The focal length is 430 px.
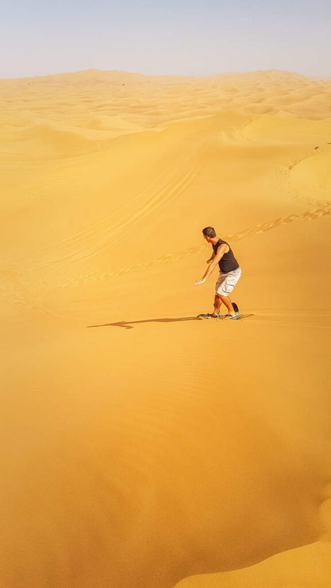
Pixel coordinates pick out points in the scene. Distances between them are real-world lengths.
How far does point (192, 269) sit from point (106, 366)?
490cm

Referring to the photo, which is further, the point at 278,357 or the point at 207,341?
the point at 207,341

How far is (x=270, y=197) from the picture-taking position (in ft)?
39.4

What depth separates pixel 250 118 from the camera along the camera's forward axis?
2267 centimetres

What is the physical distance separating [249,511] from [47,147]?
28.4m

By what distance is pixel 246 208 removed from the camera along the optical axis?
11.5 meters

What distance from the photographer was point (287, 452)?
293 centimetres

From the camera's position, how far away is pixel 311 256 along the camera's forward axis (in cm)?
835

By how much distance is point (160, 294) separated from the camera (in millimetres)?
8570

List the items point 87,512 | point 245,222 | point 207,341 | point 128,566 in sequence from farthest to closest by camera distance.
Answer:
1. point 245,222
2. point 207,341
3. point 87,512
4. point 128,566

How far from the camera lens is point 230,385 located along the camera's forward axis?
158 inches

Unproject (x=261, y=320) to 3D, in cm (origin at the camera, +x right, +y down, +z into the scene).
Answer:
(136, 37, 611)

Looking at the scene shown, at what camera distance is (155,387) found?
13.7 feet

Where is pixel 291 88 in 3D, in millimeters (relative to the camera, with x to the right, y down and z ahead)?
(16759, -27372, 57000)

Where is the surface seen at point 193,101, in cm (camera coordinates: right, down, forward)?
(331, -2285, 5100)

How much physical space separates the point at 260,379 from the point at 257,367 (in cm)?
32

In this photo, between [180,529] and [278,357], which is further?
[278,357]

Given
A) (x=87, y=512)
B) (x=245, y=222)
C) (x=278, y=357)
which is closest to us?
(x=87, y=512)

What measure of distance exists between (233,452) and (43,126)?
1255 inches

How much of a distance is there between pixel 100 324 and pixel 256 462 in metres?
4.82

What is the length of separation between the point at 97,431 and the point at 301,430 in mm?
1593

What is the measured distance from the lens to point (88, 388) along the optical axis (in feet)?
14.7

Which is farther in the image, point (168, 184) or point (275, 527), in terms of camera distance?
point (168, 184)
